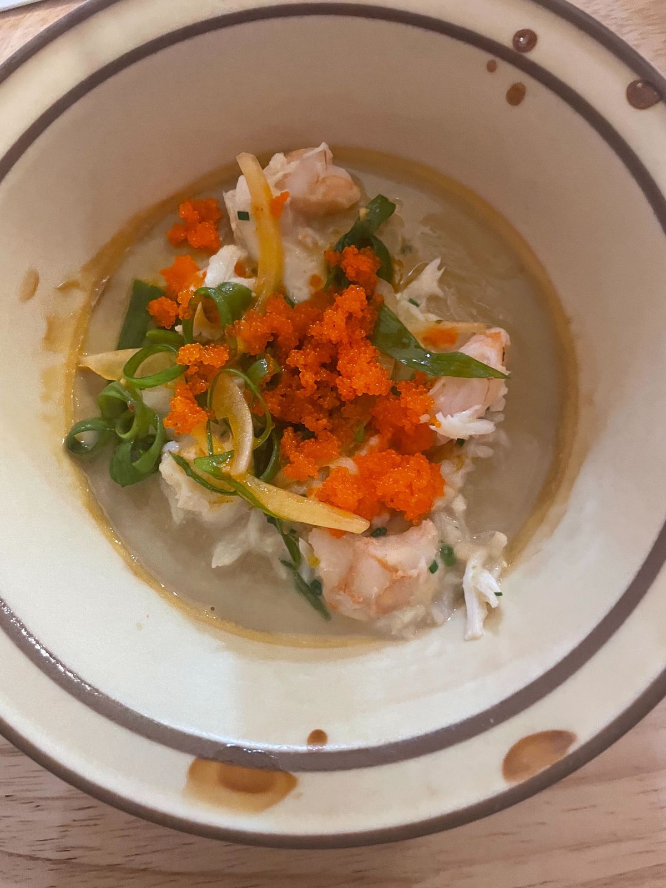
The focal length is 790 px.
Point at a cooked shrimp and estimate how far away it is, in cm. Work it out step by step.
Position in the image: (377, 571)
Opposite edges: (319, 574), (433, 574)
Span in pixels = 433 − 319 = 114 px
Actual span ≈ 2.6 cm
Distance = focal length × actual span / span in pixels = 790 × 2.6 / 114 = 18.0 cm
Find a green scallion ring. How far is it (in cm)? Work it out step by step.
Position in the image: (153, 377)
Opposite edges: (122, 372), (186, 367)
Span in pixels = √((186 − 122)² + (372 − 367)²) = 64 px
Actual span ≈ 1.5 cm
Distance = focal length × actual span / span in pixels = 790 × 1.5 / 64 = 18.5 cm
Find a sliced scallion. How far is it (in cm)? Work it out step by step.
Position in the image: (423, 358)
Opposite edges: (373, 331), (504, 377)
Span in pixels = √((504 − 373)² + (377 − 331)²) = 139 px
Actual span ≈ 3.3 cm
Distance = focal length × actual span / span in pixels = 790 × 3.3 / 139 = 18.8 cm
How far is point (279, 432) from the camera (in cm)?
19.1
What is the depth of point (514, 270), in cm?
20.6
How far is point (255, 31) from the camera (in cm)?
17.0
